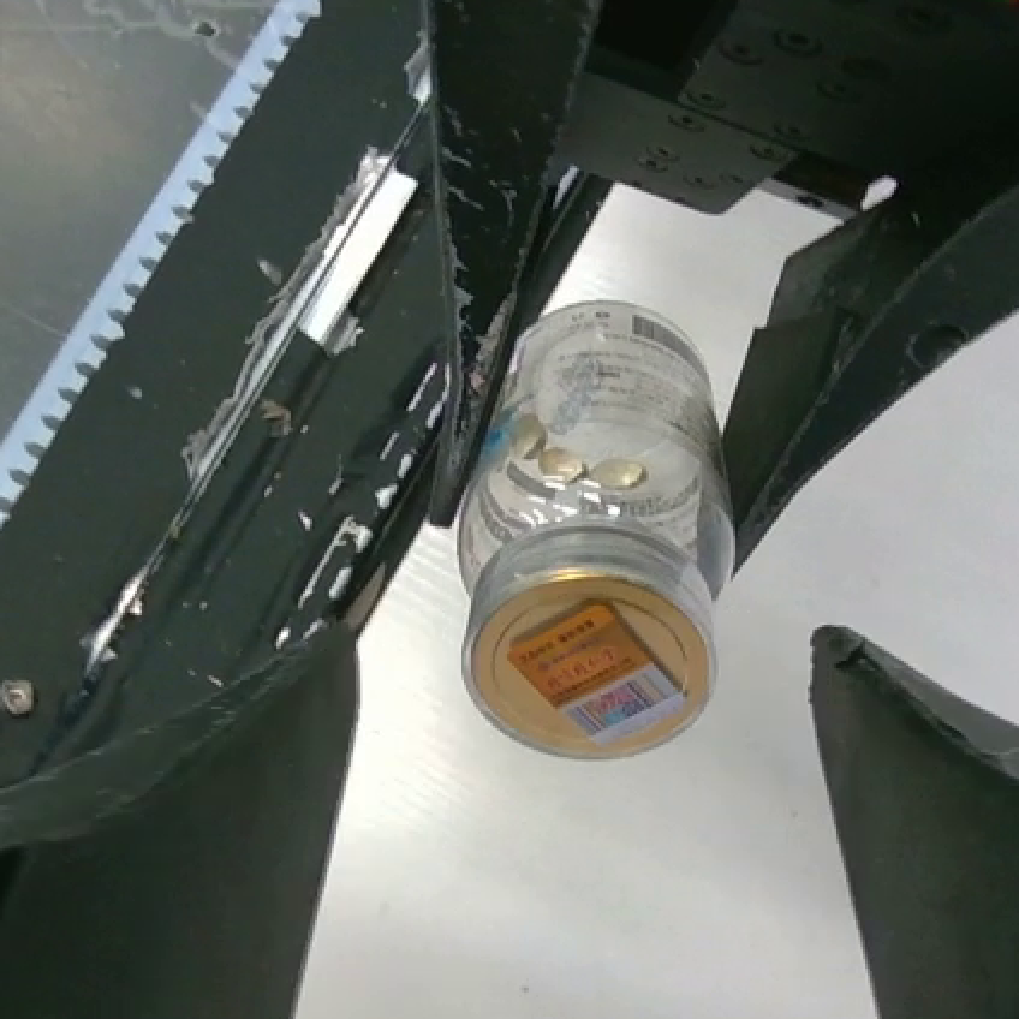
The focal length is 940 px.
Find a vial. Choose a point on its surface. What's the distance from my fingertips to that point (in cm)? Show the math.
Where the fingertips would meet: at (584, 645), depth ≈ 14.9 cm
Vial: at (592, 525), depth ≈ 14.3 cm
Ahead = object depth - fingertip depth = 14.3 - 14.9 = -0.6 cm
Right of the fingertips ≈ 0.1 cm
Down from the fingertips ≈ -1.9 cm
Distance = sqrt(ahead^2 + right^2 + down^2) = sqrt((-0.6)^2 + 0.1^2 + (-1.9)^2) = 2.0 cm
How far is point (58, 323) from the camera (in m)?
0.32
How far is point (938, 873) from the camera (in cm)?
9.7
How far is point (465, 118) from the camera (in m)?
0.12
